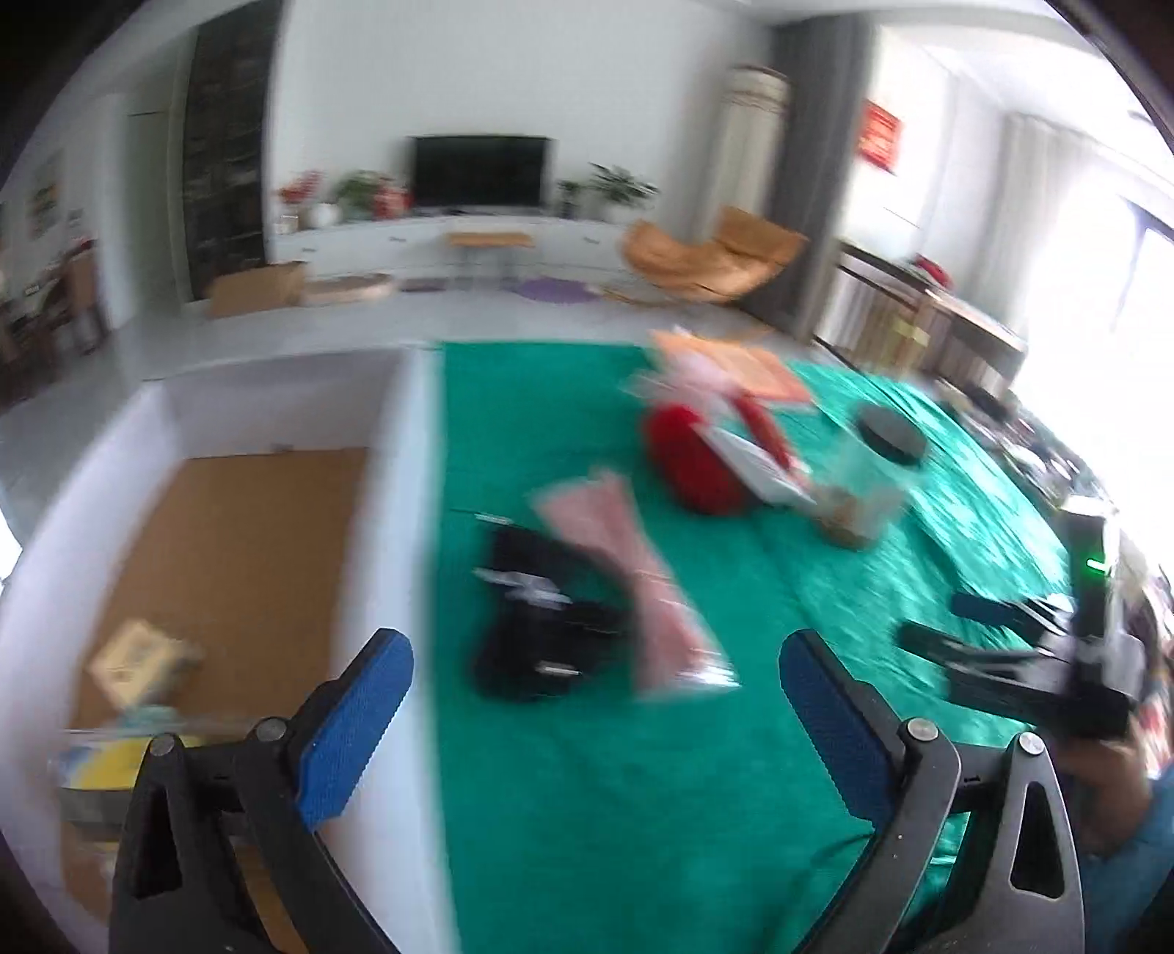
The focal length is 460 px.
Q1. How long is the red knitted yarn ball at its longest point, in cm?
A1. 11.1

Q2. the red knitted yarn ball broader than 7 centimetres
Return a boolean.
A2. false

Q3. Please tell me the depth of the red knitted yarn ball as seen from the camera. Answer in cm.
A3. 38.0

